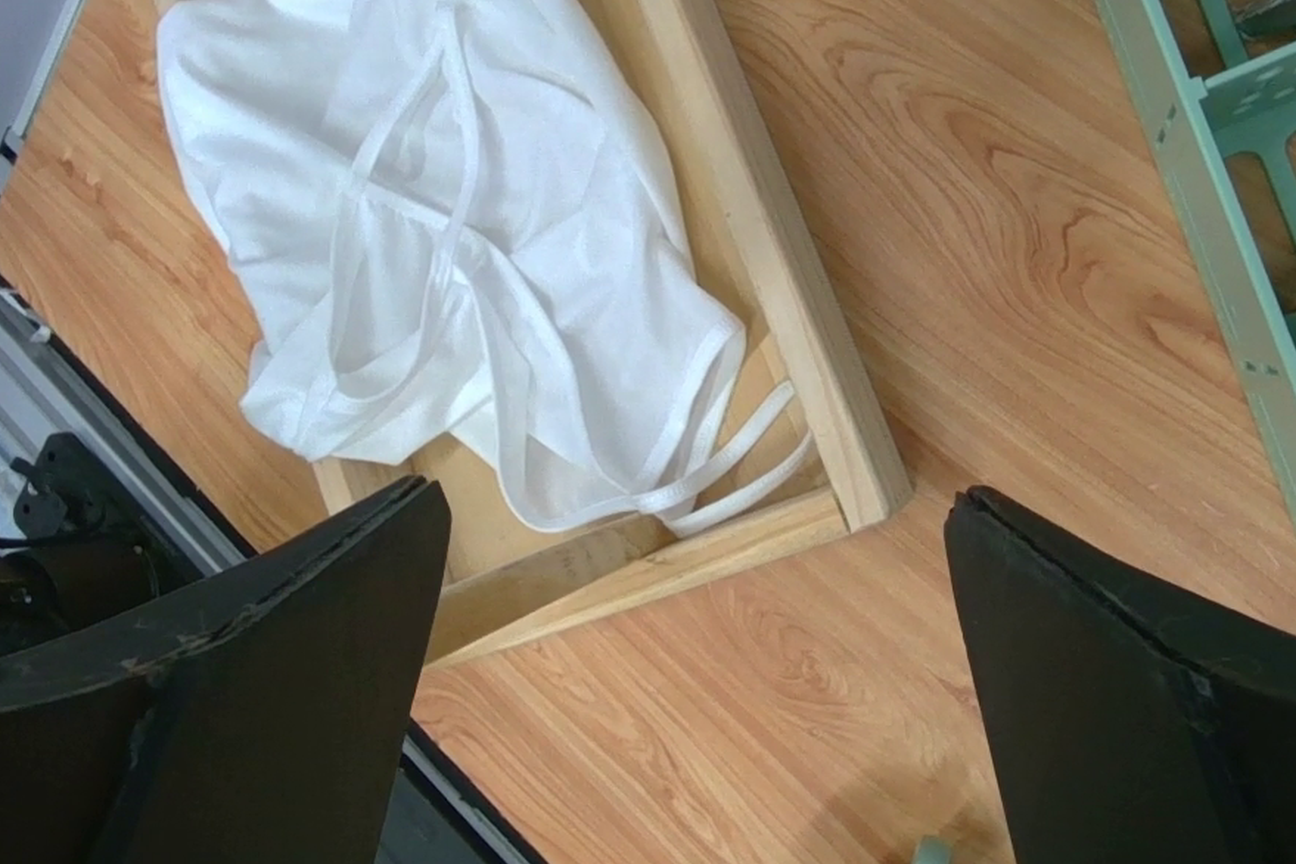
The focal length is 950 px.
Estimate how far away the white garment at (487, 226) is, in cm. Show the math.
Actual span: about 19.8 cm
Opposite edges: (261, 328), (662, 148)
Apparent span = sqrt((662 - 261)^2 + (328 - 148)^2) = 440 px
Distance from the camera = focal length * actual span / apparent span = 950 * 19.8 / 440 = 42.8 cm
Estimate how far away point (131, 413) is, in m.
0.542
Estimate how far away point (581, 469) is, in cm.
41.0
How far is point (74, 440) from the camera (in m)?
0.550
